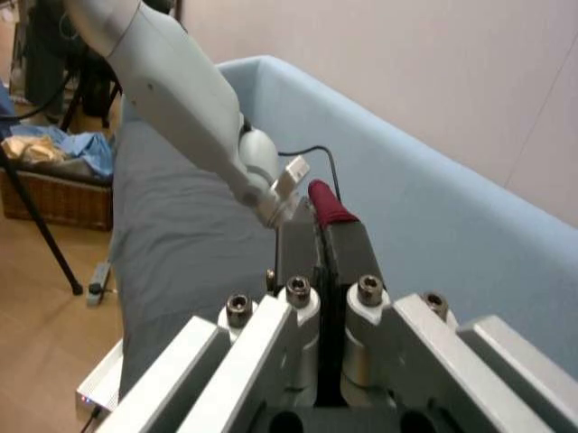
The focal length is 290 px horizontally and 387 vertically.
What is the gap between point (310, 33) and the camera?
1.316 metres

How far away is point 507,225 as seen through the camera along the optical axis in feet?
1.856

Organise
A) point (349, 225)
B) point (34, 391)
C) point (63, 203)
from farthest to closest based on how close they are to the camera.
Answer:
point (63, 203), point (34, 391), point (349, 225)

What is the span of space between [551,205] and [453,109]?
0.286m

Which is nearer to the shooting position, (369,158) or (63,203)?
(369,158)

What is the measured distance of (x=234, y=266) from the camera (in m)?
0.722

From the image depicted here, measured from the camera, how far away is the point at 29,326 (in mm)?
980

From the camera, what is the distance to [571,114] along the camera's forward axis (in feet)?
1.927

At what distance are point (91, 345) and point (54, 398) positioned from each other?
153mm

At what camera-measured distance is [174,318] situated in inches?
22.37

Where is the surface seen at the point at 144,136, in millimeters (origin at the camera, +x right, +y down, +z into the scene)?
(-568, -249, 1173)

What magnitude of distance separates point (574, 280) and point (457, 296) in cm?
18.9

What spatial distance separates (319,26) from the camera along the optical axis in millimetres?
1266

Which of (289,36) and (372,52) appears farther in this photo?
(289,36)

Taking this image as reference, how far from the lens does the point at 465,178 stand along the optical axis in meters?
0.659

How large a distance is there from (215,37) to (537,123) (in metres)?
2.246

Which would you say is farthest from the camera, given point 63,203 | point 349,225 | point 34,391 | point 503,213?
point 63,203

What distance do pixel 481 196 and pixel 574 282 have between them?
0.190m

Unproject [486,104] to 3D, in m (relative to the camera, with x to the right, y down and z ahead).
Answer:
(0.497, -0.214, 0.717)

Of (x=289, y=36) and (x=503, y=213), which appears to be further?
(x=289, y=36)

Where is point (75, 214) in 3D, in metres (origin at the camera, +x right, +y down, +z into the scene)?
(-0.980, -0.017, 1.350)

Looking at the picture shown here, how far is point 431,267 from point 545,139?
0.311m

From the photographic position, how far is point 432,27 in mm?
836
